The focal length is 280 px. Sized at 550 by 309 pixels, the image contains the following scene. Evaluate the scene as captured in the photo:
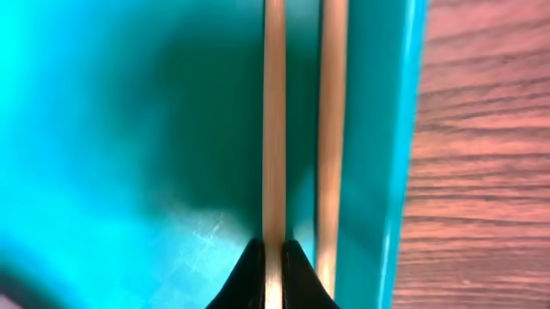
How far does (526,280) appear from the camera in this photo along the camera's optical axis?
0.112 m

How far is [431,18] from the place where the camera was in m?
0.080

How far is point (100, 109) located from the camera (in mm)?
90

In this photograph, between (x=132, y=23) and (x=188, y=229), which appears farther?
(x=188, y=229)

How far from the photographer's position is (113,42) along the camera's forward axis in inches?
3.29

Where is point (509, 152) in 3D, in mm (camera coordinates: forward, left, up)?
(94, -81, 0)

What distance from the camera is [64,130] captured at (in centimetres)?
9.1

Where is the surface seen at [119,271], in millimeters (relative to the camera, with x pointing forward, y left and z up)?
(108, 60, -46)

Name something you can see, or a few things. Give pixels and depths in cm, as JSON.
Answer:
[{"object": "chopsticks", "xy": [274, 120], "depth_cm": 8.9}]

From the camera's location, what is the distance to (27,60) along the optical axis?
0.084m

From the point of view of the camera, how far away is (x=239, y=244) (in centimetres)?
10.5

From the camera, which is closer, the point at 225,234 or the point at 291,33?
the point at 291,33

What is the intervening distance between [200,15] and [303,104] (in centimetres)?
4.1

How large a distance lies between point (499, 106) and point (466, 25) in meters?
0.029

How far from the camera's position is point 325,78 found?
8.6cm

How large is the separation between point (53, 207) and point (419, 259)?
0.453 feet

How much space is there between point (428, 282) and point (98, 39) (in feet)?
0.484
